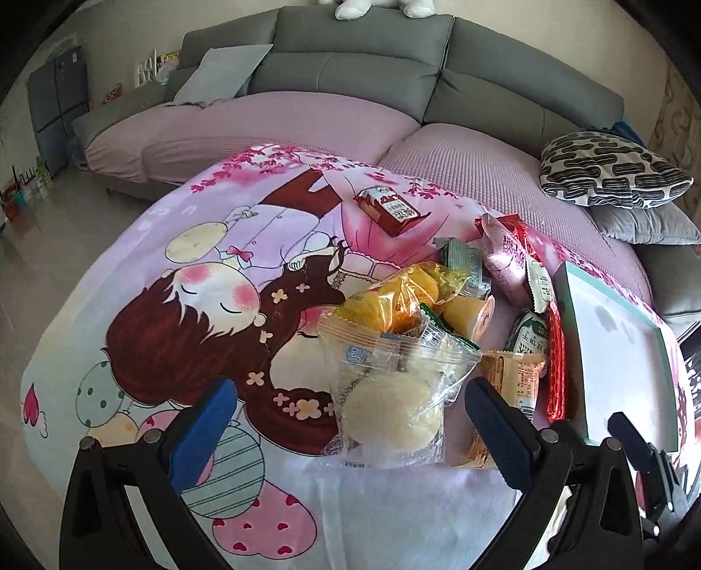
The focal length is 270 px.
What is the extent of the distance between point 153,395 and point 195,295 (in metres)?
0.095

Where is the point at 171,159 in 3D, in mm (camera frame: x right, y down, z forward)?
(-507, -407, 566)

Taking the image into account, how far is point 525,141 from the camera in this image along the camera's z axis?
2.113 ft

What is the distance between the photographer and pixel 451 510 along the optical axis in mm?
135

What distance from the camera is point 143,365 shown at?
0.542 ft

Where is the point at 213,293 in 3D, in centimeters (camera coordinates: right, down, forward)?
(-11.9, -0.7, 21.5)

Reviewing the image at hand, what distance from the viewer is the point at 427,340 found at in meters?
0.179

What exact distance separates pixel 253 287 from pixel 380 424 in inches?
6.32

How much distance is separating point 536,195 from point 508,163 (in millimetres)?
131

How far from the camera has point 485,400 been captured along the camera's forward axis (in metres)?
0.087

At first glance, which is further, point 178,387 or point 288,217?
point 288,217

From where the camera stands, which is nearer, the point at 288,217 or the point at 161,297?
the point at 161,297

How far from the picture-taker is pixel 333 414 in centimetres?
17.5

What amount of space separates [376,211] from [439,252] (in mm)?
84

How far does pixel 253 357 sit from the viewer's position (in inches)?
7.56

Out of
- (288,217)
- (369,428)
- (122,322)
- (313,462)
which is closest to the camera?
(369,428)

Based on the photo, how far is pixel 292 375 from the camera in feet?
0.619
